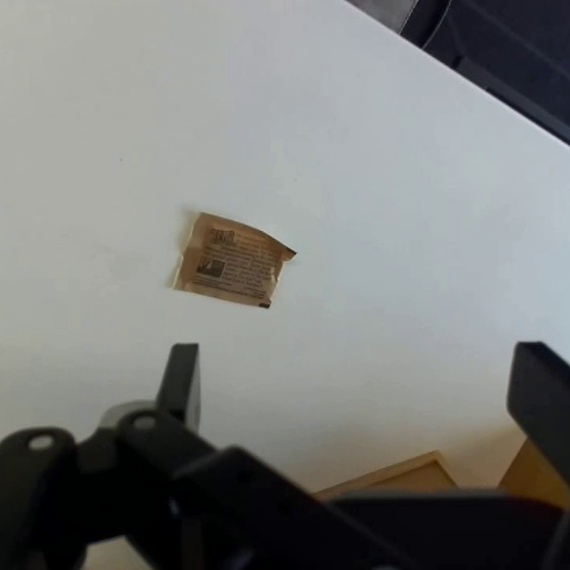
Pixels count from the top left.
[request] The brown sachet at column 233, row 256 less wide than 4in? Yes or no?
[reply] Yes
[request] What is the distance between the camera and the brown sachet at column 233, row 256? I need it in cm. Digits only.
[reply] 33.9
